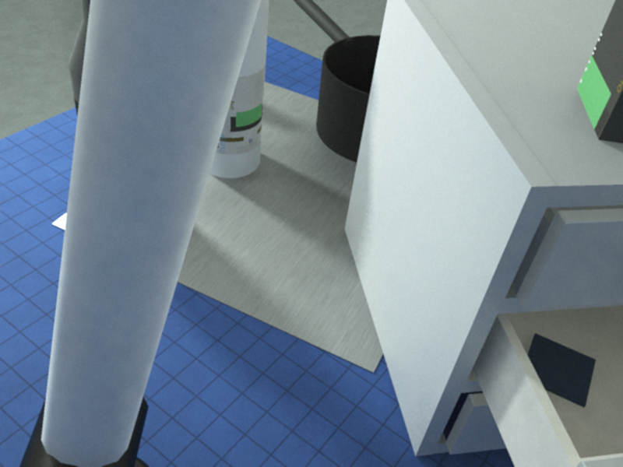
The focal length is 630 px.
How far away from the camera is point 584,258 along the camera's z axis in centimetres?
40.8

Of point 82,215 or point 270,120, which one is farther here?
point 270,120

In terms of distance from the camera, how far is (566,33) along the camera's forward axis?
1.808ft

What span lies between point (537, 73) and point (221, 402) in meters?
0.41

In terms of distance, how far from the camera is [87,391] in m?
0.34

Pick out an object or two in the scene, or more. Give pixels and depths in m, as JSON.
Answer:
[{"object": "tile", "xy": [561, 369], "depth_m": 0.522}]

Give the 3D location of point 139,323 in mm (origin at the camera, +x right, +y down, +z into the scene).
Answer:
(-84, 44, 305)

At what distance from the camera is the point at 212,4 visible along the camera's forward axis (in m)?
0.20

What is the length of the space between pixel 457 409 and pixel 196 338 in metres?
0.28

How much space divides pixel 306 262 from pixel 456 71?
0.35m

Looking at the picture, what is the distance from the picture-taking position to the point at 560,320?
1.861ft

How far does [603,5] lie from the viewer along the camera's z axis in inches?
24.07

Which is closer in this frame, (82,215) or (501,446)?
(82,215)

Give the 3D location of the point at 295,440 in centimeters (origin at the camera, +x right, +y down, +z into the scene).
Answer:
(-1.5, 19.4, 58.6)

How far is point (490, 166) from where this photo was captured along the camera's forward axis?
0.42 meters

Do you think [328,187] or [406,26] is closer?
[406,26]

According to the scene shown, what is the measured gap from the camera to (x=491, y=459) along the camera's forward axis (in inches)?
23.33

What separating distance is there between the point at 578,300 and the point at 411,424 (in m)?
0.22
